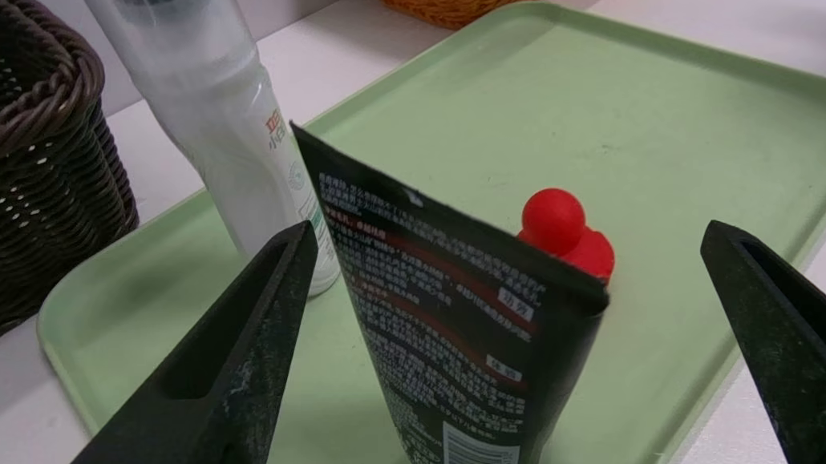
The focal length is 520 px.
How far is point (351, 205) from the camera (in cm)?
11.1
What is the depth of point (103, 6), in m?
0.14
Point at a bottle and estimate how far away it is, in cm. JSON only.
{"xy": [166, 10], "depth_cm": 14.5}
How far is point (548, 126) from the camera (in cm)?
30.9
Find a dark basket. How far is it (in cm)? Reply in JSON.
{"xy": [45, 204], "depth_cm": 22.3}
